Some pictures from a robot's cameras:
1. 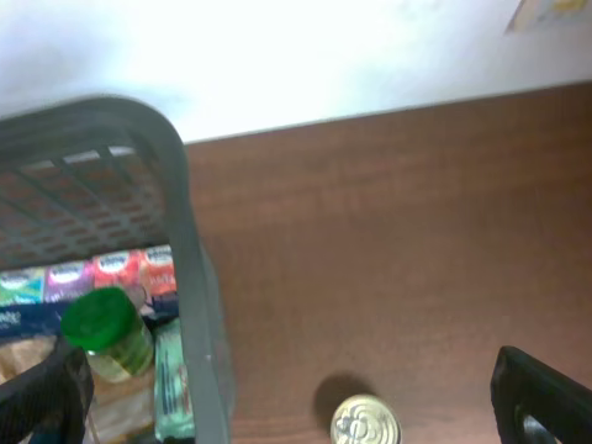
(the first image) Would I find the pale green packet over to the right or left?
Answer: Left.
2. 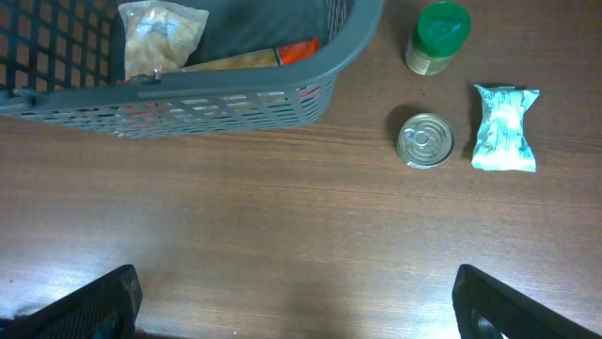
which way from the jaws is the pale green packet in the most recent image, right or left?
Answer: Right.
